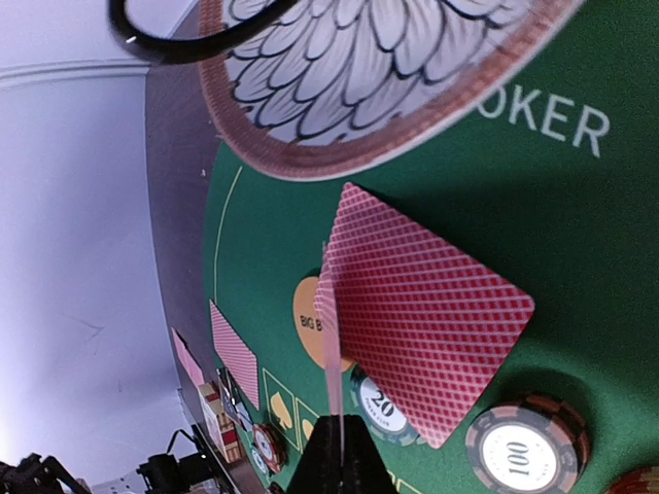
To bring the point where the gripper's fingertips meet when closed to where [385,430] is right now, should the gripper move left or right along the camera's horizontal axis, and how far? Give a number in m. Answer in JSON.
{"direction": "right", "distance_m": 0.019}

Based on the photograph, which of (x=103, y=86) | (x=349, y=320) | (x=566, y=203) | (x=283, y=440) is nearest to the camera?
(x=566, y=203)

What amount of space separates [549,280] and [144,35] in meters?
0.13

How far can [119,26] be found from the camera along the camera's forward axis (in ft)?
0.23

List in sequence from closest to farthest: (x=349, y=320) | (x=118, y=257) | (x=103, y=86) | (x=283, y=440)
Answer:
(x=349, y=320), (x=283, y=440), (x=103, y=86), (x=118, y=257)

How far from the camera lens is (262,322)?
0.23m

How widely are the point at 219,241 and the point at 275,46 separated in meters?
0.17

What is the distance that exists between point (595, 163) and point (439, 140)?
0.05m

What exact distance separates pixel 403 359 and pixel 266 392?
0.564 feet

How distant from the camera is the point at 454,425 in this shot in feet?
0.33

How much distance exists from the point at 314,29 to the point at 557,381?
15.2 cm

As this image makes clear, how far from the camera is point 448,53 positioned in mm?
74

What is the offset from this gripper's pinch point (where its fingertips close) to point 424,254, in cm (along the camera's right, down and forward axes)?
(2.7, -5.1, 1.8)

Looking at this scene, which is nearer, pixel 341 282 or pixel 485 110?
pixel 485 110

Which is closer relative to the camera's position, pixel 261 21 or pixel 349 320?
pixel 261 21

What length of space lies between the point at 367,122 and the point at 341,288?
0.07 meters

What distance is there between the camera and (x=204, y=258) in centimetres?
31.4

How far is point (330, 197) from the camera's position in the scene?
0.491 ft

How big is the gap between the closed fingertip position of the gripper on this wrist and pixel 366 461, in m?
0.03

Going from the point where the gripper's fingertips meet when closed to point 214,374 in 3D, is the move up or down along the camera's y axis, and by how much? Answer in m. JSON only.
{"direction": "down", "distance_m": 0.102}

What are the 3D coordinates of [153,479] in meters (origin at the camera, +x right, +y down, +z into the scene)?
(-0.336, 0.436, 0.488)

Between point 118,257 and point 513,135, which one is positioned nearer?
point 513,135

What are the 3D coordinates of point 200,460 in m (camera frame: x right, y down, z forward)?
(-0.266, 0.429, 0.567)

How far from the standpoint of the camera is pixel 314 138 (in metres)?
0.10

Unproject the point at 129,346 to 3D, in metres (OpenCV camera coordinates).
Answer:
(-0.448, 0.222, 0.652)

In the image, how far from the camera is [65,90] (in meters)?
0.47

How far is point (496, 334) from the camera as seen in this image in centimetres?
9.1
